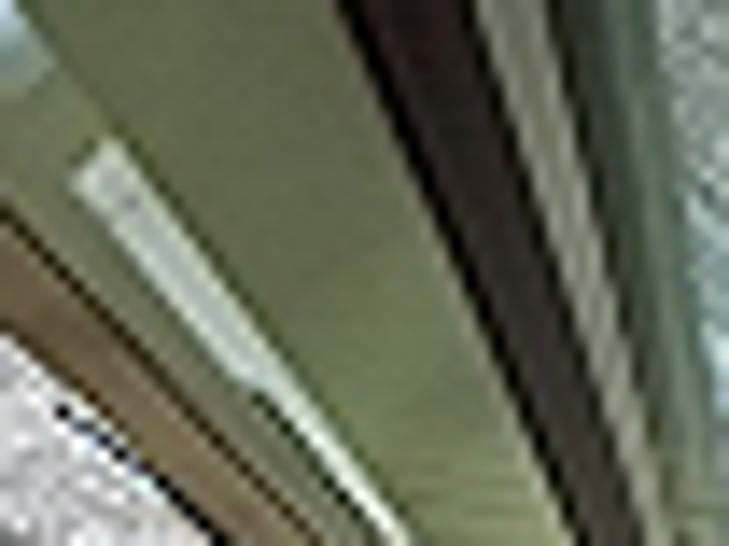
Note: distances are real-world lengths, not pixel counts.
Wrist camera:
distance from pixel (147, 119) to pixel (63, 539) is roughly 130 cm
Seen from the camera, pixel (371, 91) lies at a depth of 16 cm.
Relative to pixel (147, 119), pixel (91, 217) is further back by 5 cm.
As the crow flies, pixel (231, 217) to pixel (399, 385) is 6 cm.
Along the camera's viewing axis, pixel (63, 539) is 139 cm out.
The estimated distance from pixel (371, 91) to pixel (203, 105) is 2 cm.
